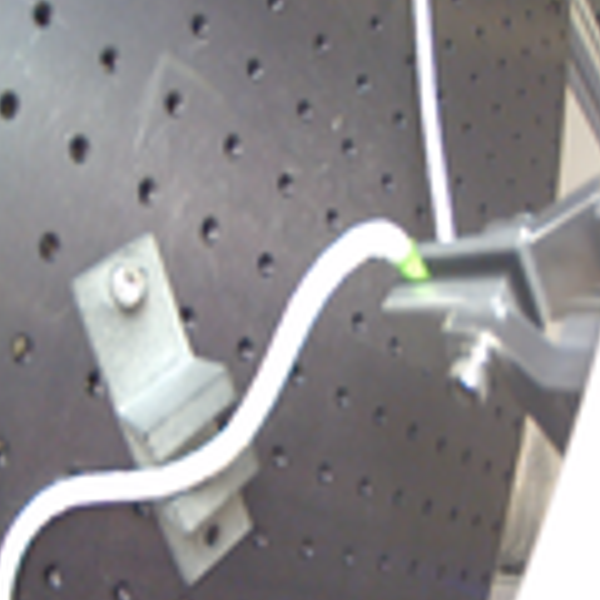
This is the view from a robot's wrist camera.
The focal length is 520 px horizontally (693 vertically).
### What's the distance to the spot at pixel (190, 493) from the camera position? Answer in cm. A rough figure will do.
14

### Please report the distance between the lens and the spot at pixel (156, 443). Answer in cm. A rough figure will do.
14

### Compare the depth of the spot at pixel (423, 414) and the spot at pixel (71, 280). Which is farther?
spot at pixel (423, 414)

